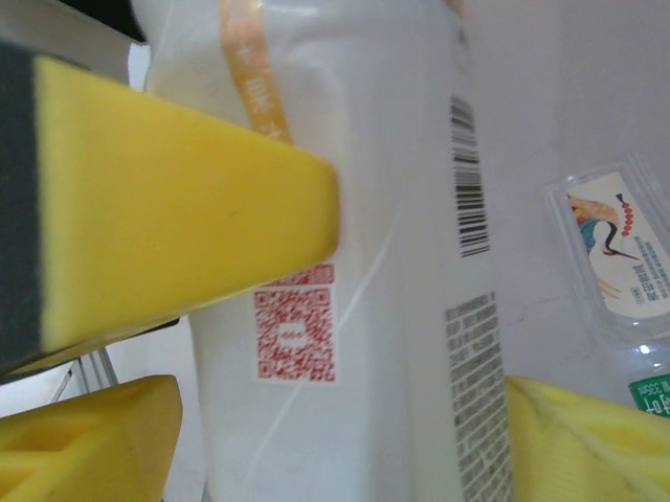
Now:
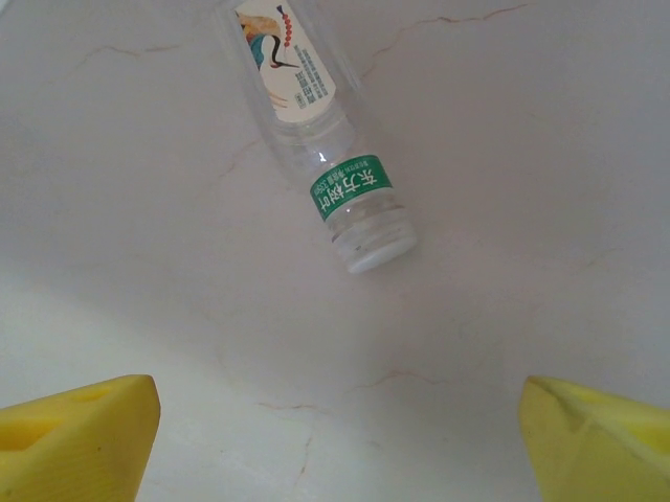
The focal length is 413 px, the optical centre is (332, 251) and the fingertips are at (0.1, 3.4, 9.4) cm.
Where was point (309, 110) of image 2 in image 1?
[648, 307]
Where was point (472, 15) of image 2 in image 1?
out of view
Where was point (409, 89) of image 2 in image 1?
out of view
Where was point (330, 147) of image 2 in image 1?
[667, 348]
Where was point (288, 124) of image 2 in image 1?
[619, 317]
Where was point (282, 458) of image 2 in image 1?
out of view
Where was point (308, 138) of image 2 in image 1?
[642, 336]
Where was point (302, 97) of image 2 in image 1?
[640, 292]
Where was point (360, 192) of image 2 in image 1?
out of view
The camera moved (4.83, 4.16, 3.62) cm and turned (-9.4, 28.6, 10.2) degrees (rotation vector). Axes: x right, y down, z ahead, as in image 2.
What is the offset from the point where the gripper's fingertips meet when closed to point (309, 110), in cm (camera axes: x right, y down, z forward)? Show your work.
In image 1: (648, 307)
Lens distortion: small
With the camera's turn undone = (648, 307) rotated by (9.4, -28.6, -10.2) degrees = (395, 204)
Shift in y = 204 − 110 = 94 px
Pixels from centre = 204 − 251 = -47 px
Depth = (focal length × move down − pixels from centre × move ahead) ÷ shift = (413 × 4.16 − (-47) × 3.62) ÷ 94 = (1718.08 − (-170.14)) ÷ 94 = 1888.22 ÷ 94 = 20.1 cm
Right of the camera = (x − centre x) × depth ÷ focal length = (309 − 332) × 20.1 ÷ 413 = -1.1 cm
Down from the camera = (y − centre y) × depth ÷ focal length = (110 − 251) × 20.1 ÷ 413 = -6.9 cm
From the fingertips = (right, down, depth) − fingertips = (-1.1, -6.9, 20.1) − (0.1, 3.4, 9.4) = (-1.2, -10.3, 10.7) cm
Is that point where the fingertips would close? no
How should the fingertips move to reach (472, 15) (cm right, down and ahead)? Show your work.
In image 1: out of view, so can't triangulate
Depth by eye ≈ 24.3 cm
Right of the camera ≈ 8.3 cm
Down from the camera ≈ -14.1 cm
From the fingertips = (right, down, depth) − fingertips = (8.3, -14.1, 24.3) − (0.1, 3.4, 9.4) = (8.2, -17.5, 14.9) cm
Is that point where the fingertips would close? no
